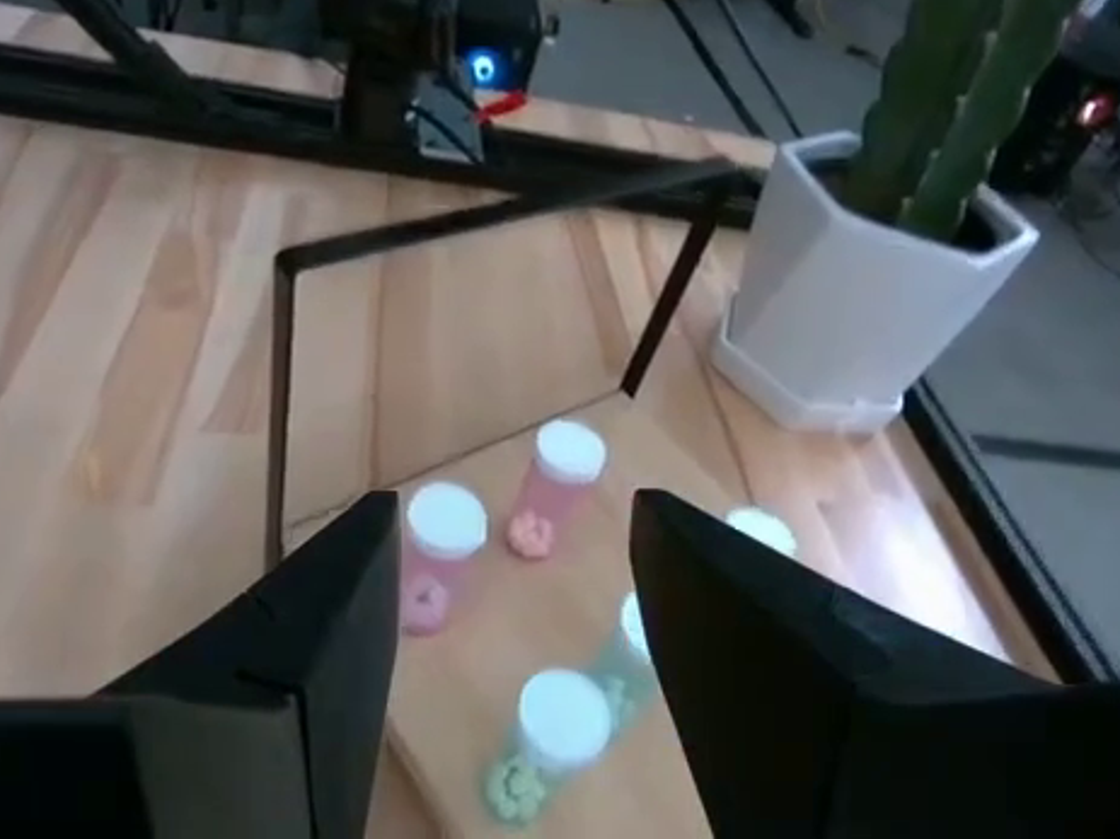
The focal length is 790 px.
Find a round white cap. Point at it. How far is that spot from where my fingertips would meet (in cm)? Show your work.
Where the fingertips would meet: at (533, 532), depth ≈ 10.9 cm
Round white cap: at (569, 448), depth ≈ 28.9 cm
Ahead = object depth - fingertip depth = 28.9 - 10.9 = 18.0 cm
Right of the fingertips ≈ 3.1 cm
Down from the fingertips ≈ 0.0 cm
Total distance = √(ahead² + right² + down²) = √(18.0² + 3.1² + 0.0²) = 18.3 cm
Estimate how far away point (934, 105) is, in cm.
38.6
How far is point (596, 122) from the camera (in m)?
0.730
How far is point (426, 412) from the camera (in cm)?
43.5
